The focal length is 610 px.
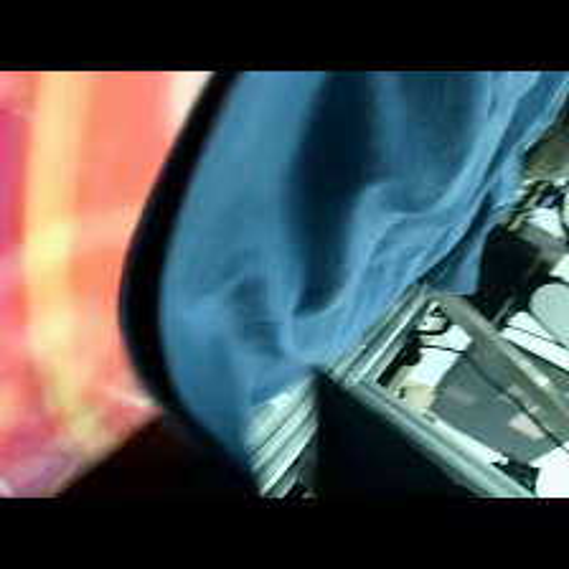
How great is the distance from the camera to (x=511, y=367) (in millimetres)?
544

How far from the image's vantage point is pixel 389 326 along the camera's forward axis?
1.783ft

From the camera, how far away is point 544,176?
0.906 meters

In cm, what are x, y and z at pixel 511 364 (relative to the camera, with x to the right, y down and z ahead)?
(22.0, 6.3, 54.3)

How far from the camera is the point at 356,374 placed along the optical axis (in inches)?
19.47

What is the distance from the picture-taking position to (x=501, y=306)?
720 millimetres

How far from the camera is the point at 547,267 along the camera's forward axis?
2.312 ft

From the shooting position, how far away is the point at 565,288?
692 millimetres

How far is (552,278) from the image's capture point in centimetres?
70.2

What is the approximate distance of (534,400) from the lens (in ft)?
1.766

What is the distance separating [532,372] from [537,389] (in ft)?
0.053

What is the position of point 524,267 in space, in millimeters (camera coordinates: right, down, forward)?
(299, -30, 702)

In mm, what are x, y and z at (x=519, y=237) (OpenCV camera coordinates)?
(304, -68, 729)
